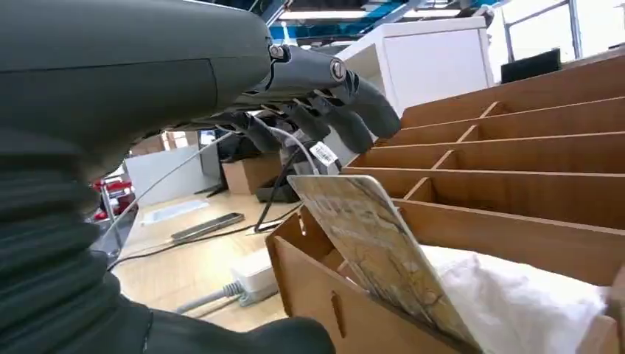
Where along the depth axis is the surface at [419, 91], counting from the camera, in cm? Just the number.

43.2

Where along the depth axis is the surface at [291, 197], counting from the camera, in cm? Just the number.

67.0

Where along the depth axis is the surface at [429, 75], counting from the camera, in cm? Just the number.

43.4

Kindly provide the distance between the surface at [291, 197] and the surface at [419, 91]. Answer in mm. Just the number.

346

